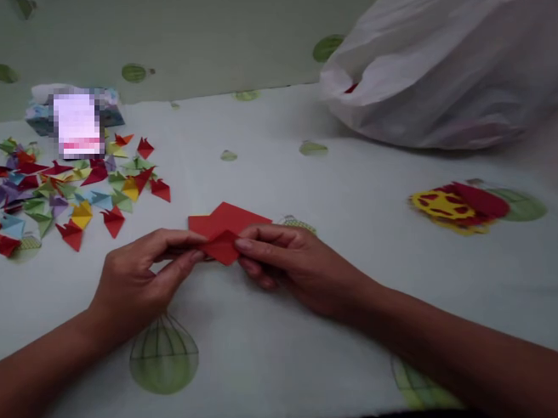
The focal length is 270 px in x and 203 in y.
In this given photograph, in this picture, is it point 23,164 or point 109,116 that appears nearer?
point 23,164

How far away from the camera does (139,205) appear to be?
33.1cm

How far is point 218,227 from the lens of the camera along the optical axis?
329 millimetres

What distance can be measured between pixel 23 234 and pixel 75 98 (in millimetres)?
434

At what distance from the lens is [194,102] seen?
1.701 feet

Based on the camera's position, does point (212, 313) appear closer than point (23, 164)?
Yes

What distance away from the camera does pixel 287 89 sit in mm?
597

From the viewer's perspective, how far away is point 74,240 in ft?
0.916

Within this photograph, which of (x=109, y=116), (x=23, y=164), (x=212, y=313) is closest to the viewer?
(x=212, y=313)

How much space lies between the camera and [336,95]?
389mm

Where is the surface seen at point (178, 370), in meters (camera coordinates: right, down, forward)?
(-0.088, 0.190, 0.241)

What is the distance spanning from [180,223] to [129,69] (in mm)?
416

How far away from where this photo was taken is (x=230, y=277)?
0.991 ft

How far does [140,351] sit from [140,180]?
26.2 centimetres

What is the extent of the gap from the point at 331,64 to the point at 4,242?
0.528m

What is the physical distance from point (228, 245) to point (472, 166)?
39.9 centimetres

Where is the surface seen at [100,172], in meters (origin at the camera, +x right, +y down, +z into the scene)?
(-0.269, -0.072, 0.349)

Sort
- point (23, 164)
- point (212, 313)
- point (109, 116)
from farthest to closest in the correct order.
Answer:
point (109, 116) > point (23, 164) > point (212, 313)

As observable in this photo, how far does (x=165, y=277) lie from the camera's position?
20.9 cm

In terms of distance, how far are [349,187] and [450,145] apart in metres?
0.157

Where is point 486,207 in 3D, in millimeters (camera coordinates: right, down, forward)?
(229, -8, 428)

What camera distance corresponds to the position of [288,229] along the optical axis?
27.9 cm
